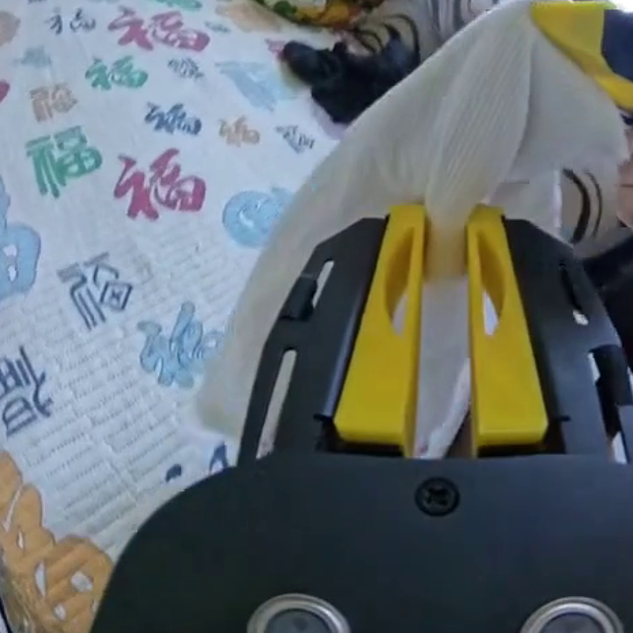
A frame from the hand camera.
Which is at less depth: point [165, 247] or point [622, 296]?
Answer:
point [165, 247]
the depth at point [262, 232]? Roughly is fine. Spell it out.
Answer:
five hundred seventy-one millimetres
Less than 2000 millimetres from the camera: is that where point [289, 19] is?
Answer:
yes
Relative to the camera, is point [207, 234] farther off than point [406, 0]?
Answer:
no
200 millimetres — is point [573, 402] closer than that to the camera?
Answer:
yes
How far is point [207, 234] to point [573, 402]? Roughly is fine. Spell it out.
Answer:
five hundred thirty-six millimetres
